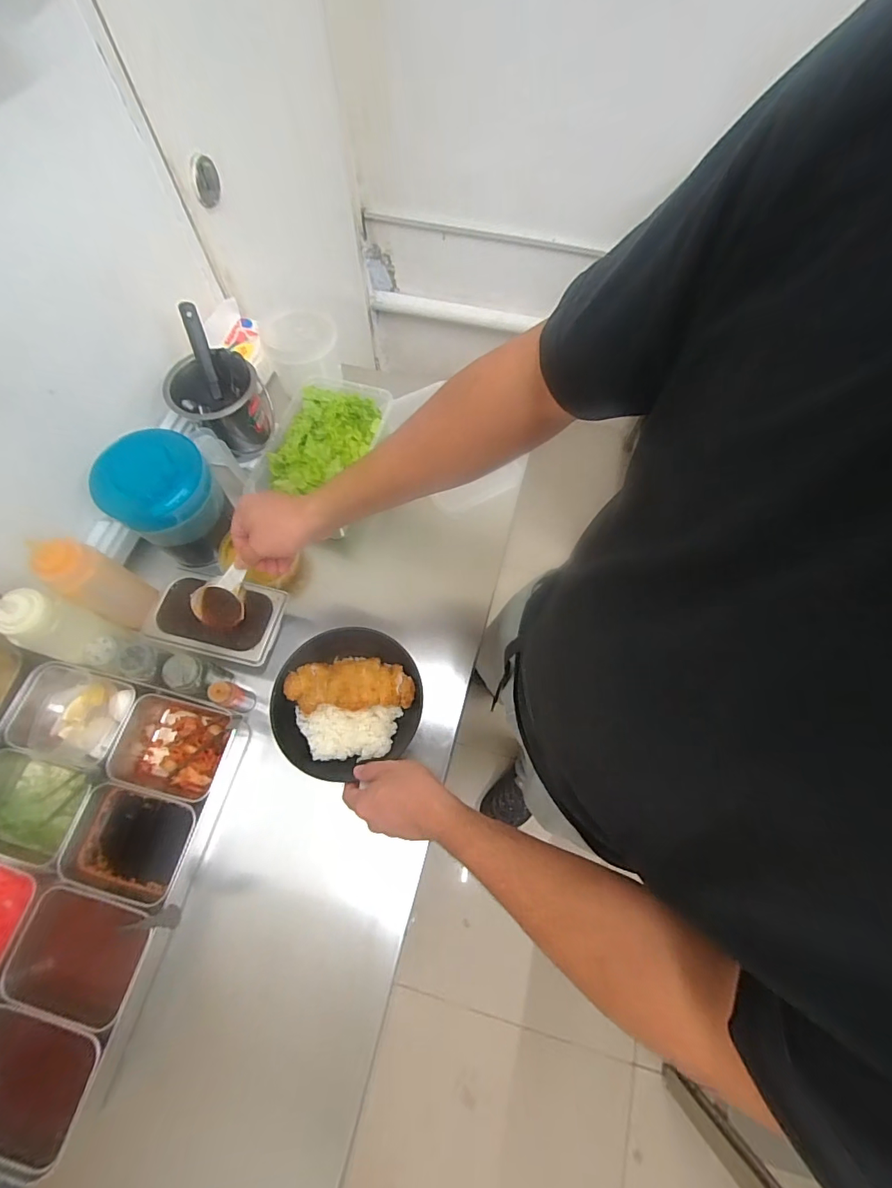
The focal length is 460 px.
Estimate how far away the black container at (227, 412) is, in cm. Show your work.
Edge pixels: (175, 364), (273, 434)
Real size ≈ 18.7 cm
Size in the image = √((273 - 175)² + (434 - 364)²) = 120 px
Distance = focal length × real size / size in the image = 460 × 18.7 / 120 = 71.7 cm
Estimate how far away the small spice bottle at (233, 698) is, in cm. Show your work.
Edge pixels: (207, 688), (255, 704)
Real size ≈ 6.4 cm
Size in the image = √((255 - 207)² + (704 - 688)²) = 51 px
Distance = focal length × real size / size in the image = 460 × 6.4 / 51 = 57.7 cm
